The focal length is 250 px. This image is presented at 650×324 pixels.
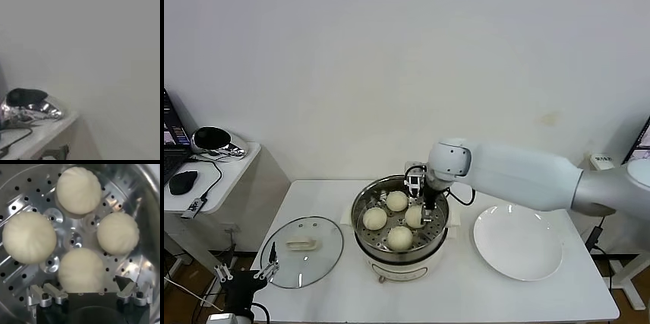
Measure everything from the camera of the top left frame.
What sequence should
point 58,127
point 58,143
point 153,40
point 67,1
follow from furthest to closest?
1. point 58,143
2. point 67,1
3. point 153,40
4. point 58,127

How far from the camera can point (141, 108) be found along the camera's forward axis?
713 mm

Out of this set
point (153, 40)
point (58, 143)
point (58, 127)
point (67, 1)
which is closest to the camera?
point (58, 127)

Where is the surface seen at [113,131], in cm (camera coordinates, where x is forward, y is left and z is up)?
(74.9, -10.4, -15.8)

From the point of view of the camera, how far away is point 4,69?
33.29 inches

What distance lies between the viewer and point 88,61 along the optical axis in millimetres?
750

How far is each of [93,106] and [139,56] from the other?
0.208 m

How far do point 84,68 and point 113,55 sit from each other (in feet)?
0.315

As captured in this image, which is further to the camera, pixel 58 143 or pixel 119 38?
pixel 58 143

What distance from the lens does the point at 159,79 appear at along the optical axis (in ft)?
2.256

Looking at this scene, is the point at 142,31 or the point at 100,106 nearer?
the point at 142,31

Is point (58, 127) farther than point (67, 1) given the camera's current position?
No

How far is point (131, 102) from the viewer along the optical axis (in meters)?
0.720

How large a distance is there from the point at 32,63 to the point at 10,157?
397 millimetres

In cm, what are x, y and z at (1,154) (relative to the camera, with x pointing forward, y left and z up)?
(47.2, 14.6, -13.9)

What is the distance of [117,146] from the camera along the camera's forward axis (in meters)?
0.751

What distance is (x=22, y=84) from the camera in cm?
83.1

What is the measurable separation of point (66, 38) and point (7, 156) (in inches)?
16.04

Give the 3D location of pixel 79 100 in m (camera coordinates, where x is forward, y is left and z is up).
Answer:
(0.773, -0.001, -0.065)

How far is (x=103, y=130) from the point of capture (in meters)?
0.759

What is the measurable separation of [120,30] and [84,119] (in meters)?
0.293

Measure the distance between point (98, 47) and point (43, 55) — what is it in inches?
7.04

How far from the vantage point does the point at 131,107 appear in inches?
28.42
